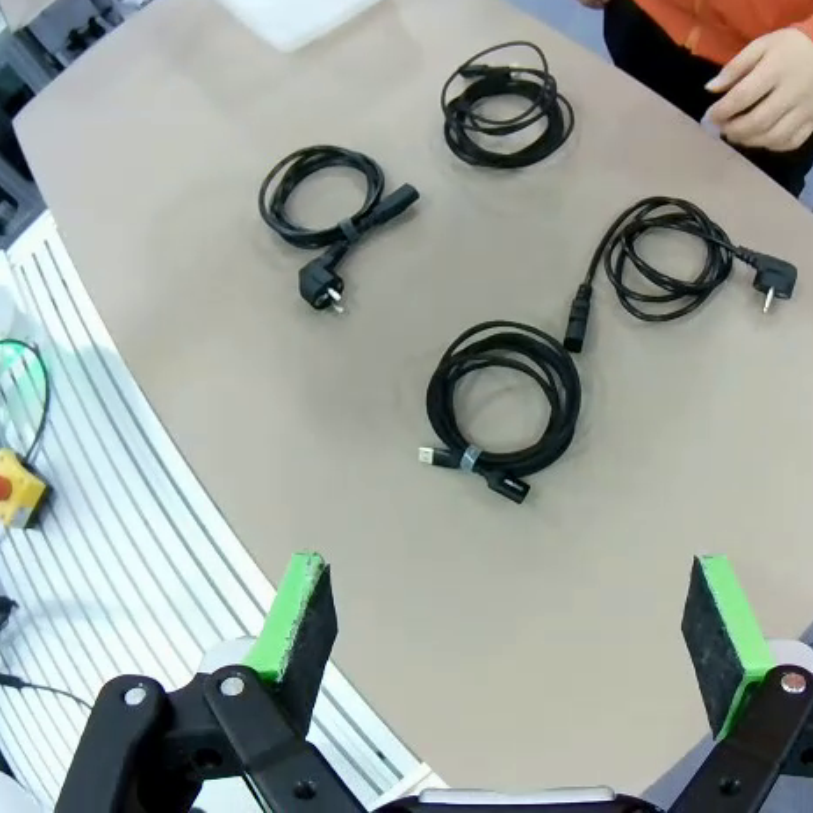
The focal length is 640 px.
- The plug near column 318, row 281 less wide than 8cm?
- yep
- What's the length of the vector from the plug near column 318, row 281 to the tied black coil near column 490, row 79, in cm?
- About 29.6cm, straight-line.
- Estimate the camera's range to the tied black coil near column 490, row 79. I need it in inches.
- Maybe 24.7in.
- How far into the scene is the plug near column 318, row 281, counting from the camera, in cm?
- I'd estimate 54.5cm.
